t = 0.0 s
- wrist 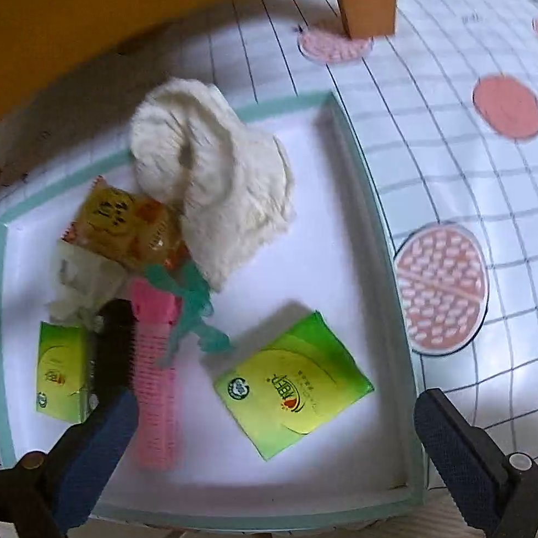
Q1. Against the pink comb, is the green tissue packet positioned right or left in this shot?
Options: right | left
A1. right

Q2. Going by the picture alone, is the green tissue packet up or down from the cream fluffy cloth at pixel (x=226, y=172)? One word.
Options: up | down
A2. down

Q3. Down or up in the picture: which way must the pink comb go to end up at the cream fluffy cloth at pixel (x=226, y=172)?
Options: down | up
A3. up

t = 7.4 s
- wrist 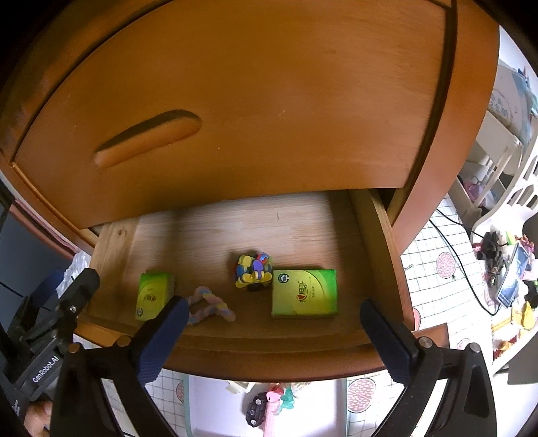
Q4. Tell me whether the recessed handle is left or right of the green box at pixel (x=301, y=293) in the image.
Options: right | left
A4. left

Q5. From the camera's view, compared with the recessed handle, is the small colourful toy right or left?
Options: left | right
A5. right

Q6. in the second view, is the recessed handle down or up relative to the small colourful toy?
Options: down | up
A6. up

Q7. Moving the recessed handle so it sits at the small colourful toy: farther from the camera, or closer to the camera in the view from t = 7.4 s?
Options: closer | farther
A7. farther

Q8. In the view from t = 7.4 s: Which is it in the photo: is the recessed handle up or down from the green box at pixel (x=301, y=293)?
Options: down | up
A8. up

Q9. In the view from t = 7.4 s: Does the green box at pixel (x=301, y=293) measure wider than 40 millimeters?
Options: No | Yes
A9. Yes

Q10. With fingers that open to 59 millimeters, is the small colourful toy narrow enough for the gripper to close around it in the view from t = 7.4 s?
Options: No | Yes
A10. Yes

